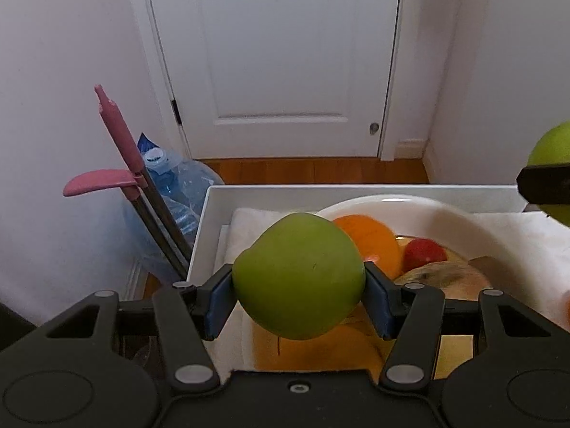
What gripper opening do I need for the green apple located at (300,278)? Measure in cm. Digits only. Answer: 4.7
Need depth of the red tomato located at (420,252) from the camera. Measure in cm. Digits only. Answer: 23.2
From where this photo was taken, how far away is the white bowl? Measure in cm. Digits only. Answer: 26.0
